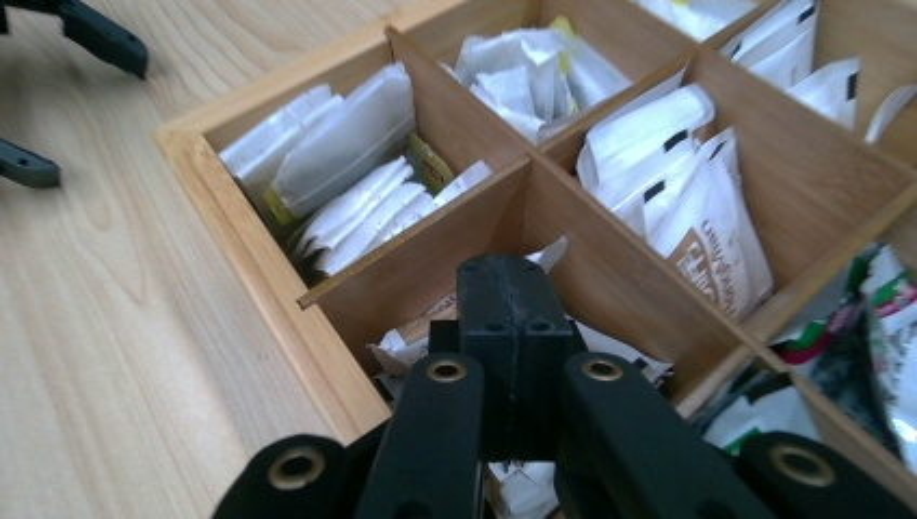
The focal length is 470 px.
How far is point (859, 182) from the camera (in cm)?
12.8
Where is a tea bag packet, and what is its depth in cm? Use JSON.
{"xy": [357, 137], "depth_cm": 15.3}
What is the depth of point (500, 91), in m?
0.157
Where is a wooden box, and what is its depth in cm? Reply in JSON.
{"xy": [829, 189], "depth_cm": 13.5}
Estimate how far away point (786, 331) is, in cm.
10.1
